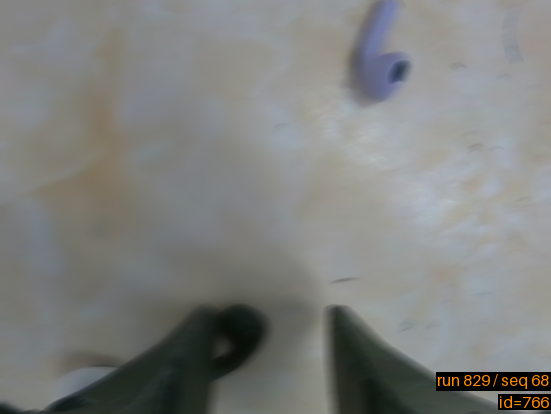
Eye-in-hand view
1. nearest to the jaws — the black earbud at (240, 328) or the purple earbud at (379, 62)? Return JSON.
{"estimate": "black earbud"}
